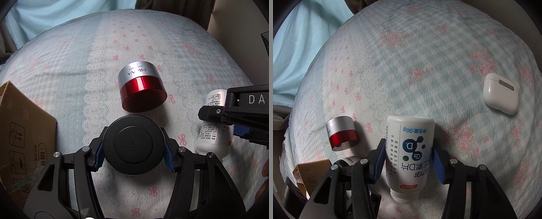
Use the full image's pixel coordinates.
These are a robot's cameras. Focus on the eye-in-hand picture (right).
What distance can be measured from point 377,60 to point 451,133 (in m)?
0.166

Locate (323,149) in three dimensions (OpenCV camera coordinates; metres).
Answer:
(-0.229, 0.092, 0.199)

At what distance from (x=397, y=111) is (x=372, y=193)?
0.354 ft

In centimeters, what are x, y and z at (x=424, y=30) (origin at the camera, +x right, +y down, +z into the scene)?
(3.0, -14.9, 13.4)

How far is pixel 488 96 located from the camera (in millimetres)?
89

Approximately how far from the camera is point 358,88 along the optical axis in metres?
0.167

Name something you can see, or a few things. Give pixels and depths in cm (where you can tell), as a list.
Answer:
- white bottle [410,150]: 8.3 cm
- light blue sheet [298,42]
- white earbud case [500,93]

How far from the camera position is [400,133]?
0.085 meters

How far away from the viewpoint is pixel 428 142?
8.9 centimetres

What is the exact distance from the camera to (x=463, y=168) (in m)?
0.066

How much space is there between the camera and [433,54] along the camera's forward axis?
0.414ft

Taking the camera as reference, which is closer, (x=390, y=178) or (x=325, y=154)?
(x=390, y=178)

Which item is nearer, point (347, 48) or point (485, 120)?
point (485, 120)

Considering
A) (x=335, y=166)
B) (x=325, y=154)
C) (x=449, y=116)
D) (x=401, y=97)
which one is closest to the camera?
(x=335, y=166)

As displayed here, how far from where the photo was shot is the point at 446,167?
71mm

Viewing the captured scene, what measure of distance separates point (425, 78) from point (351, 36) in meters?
0.281

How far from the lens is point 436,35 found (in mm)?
127

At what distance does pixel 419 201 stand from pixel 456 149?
0.100m
